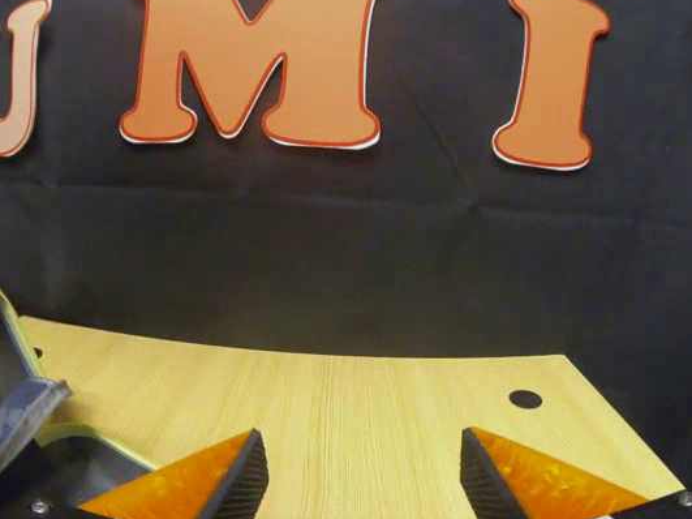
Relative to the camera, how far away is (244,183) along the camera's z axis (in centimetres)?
51.9

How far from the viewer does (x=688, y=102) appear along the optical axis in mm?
436

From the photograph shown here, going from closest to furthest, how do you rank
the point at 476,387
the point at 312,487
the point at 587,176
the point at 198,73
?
the point at 312,487, the point at 198,73, the point at 587,176, the point at 476,387

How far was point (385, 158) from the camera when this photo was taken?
50.1cm

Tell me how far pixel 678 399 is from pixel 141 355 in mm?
1040

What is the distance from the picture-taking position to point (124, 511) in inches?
3.15

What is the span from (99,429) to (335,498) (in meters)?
0.306

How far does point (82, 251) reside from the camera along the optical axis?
1.859ft

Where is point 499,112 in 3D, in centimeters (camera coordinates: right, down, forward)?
(19.2, -20.8, 47.0)

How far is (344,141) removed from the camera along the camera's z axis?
49.0 centimetres

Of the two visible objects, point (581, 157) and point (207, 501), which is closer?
point (207, 501)

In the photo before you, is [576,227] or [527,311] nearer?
[576,227]

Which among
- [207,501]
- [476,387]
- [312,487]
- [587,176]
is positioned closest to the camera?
[207,501]

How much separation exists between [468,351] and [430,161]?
13.79 inches

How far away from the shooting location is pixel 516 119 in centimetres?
47.2

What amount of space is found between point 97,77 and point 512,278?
68.0 cm

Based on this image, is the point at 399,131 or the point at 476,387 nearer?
the point at 399,131

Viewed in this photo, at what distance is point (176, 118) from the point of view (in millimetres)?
477

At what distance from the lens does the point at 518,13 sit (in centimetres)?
41.0

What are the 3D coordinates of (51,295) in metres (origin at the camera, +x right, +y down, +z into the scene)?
(-0.524, 0.074, 0.607)

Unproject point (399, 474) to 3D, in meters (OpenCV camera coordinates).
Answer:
(0.058, 0.272, 0.409)

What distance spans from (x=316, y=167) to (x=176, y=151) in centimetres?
18.7

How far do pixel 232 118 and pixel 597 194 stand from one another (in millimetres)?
510
